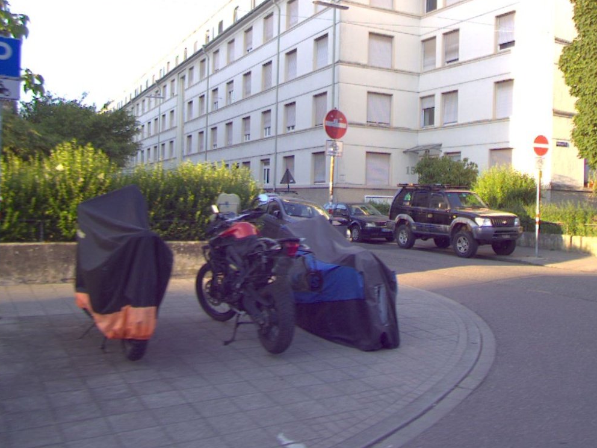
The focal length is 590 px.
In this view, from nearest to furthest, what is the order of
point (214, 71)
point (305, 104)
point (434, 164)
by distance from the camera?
point (434, 164) → point (305, 104) → point (214, 71)

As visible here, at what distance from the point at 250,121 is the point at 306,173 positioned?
9.32m

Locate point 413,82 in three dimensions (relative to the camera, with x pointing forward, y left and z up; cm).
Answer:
(3205, -631, 746)

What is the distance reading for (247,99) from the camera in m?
40.9

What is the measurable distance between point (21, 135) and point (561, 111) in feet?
69.7

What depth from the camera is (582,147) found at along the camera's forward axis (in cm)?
2087

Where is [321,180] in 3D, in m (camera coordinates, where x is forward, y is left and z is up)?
(31.33, -1.22, 2.21)

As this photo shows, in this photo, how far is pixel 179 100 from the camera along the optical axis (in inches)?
2277

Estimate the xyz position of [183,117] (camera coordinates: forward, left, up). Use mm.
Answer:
(55326, 10788, 9601)

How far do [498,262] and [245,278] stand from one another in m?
9.34

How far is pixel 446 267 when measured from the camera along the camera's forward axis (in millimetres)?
12937

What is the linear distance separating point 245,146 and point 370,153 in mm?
12477

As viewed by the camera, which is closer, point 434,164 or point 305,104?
point 434,164

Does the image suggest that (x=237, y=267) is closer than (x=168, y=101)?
Yes

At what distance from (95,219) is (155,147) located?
62386 mm

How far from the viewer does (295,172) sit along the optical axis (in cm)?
3414

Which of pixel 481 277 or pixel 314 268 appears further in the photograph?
pixel 481 277

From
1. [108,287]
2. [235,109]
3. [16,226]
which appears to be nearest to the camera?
[108,287]

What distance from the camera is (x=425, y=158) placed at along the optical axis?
1040 inches

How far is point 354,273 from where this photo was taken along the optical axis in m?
5.98

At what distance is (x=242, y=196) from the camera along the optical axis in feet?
35.0

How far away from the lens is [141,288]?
16.0 feet

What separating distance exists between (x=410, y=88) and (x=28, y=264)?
2650cm
